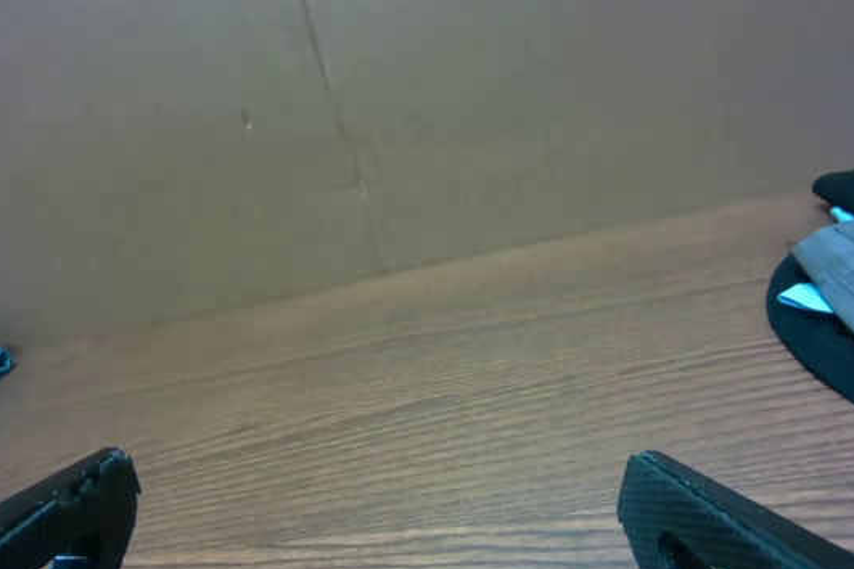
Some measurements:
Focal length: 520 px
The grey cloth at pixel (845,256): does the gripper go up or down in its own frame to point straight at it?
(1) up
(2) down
(2) down
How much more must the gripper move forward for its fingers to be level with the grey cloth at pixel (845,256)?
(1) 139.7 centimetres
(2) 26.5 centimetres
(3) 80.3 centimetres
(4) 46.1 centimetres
(2) 26.5 centimetres
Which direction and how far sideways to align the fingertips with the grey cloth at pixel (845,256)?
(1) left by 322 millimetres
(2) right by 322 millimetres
(2) right by 322 millimetres
